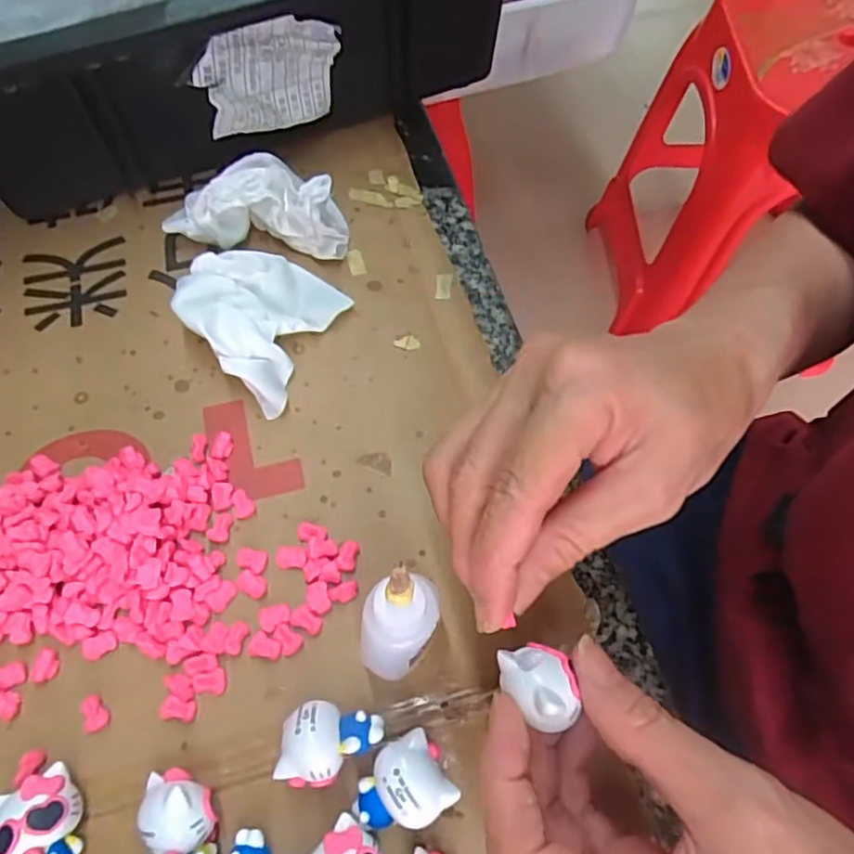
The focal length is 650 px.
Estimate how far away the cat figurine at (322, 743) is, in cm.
22.1
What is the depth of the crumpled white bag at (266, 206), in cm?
31.9
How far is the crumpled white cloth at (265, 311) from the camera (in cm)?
30.1
